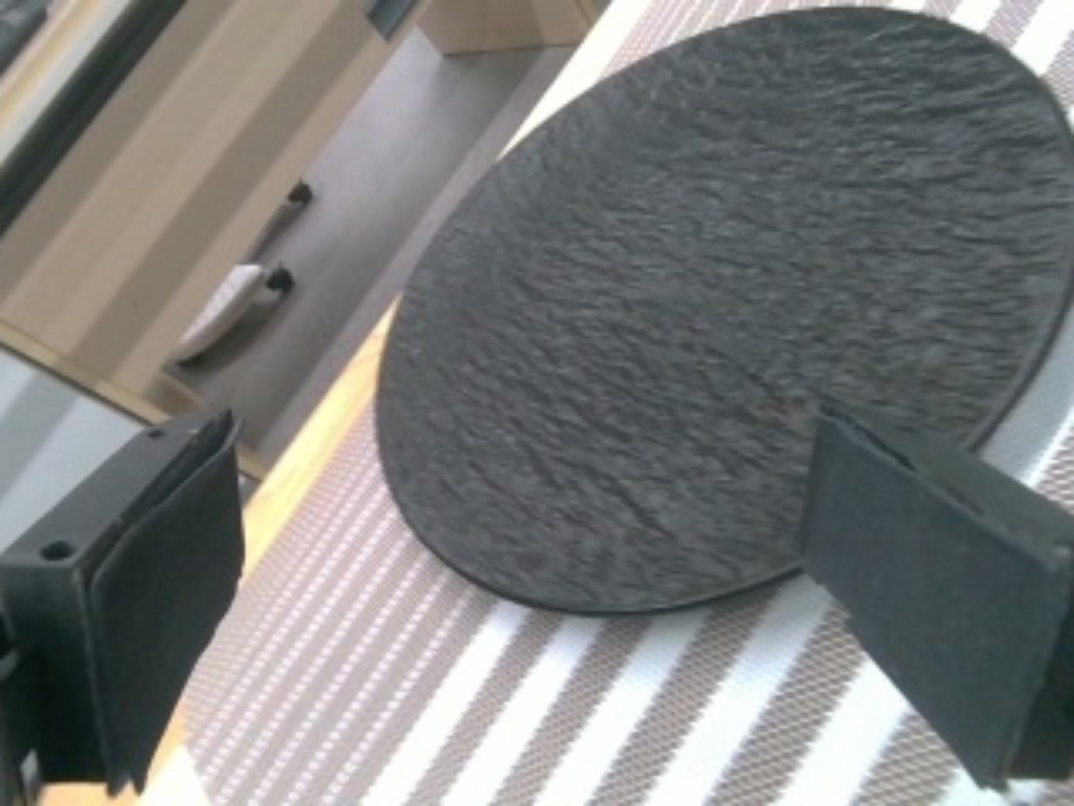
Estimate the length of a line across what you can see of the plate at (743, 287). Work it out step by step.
Real size ~ 19.8 cm
Edges: (405, 520), (1047, 91)
Size in pixels = sqrt((1047 - 405)**2 + (520 - 91)**2) = 772 px
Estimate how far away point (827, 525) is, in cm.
9.3
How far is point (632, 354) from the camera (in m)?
0.224
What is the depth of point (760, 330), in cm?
20.1
